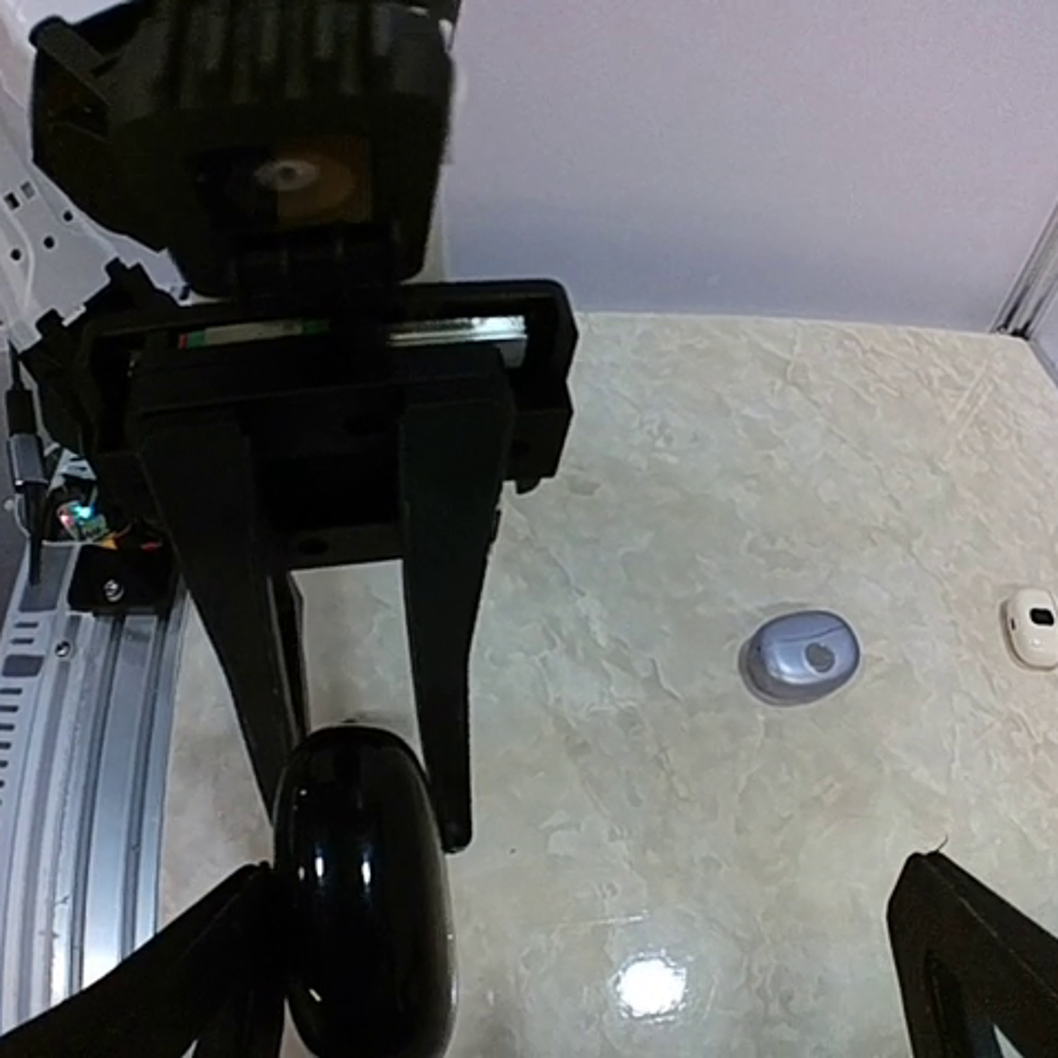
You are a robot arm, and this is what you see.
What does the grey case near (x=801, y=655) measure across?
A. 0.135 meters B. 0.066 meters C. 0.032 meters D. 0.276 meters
B.
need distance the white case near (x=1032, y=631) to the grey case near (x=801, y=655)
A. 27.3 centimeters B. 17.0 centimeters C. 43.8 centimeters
B.
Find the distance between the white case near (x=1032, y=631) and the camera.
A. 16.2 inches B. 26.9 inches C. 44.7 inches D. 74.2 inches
A.
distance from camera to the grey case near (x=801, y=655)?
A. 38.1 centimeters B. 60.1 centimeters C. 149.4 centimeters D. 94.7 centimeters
A.
